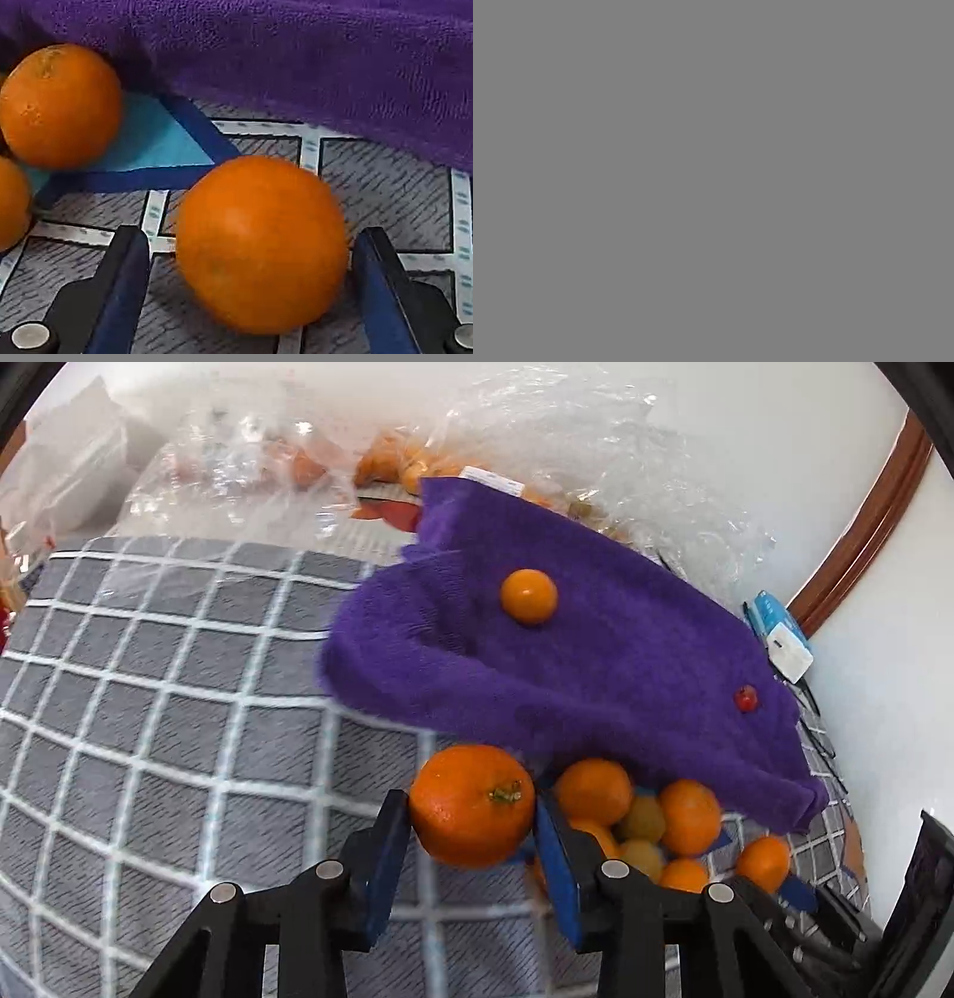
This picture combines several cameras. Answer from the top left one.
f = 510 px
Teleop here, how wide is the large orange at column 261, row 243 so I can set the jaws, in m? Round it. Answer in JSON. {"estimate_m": 0.04}
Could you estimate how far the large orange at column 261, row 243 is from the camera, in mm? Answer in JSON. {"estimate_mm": 96}
